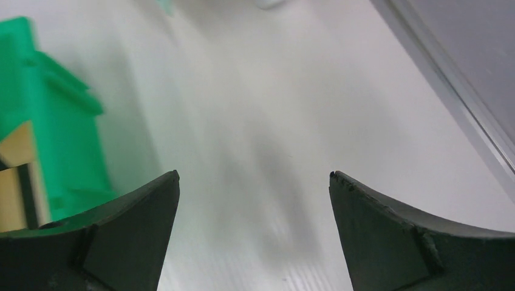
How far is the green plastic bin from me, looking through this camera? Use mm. That's 152 mm.
